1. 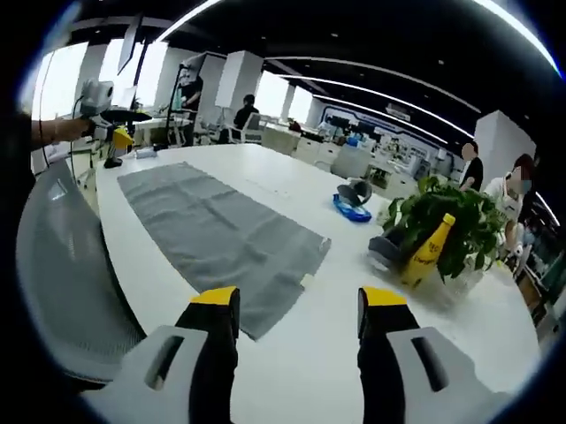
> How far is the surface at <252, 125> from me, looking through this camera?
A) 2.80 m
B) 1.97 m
A)
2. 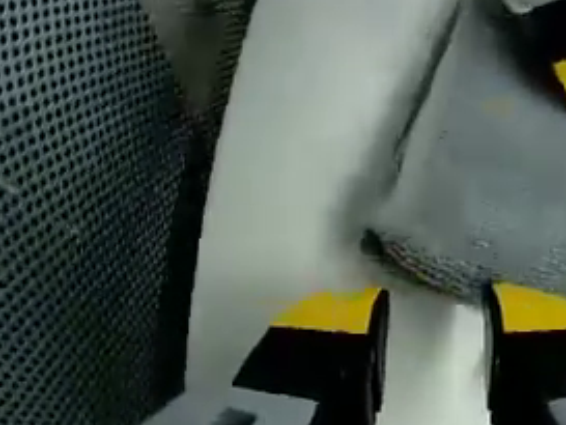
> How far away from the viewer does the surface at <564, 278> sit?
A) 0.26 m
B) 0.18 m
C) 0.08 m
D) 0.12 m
D)
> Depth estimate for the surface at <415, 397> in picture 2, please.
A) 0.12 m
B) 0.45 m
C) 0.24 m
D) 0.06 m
A)
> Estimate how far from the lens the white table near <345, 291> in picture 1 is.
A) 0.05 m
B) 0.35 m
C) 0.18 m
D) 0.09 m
B)
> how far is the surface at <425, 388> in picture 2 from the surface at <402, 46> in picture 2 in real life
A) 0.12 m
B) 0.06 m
A)
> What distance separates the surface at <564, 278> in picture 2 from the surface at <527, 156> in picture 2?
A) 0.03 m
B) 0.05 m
B)
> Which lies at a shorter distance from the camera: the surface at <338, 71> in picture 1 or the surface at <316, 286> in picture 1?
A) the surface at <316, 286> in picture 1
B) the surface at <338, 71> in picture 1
A)
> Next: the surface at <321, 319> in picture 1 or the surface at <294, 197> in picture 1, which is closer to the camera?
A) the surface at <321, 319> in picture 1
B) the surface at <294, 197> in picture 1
A)
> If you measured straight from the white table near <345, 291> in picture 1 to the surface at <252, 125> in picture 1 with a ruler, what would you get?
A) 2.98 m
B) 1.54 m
A)
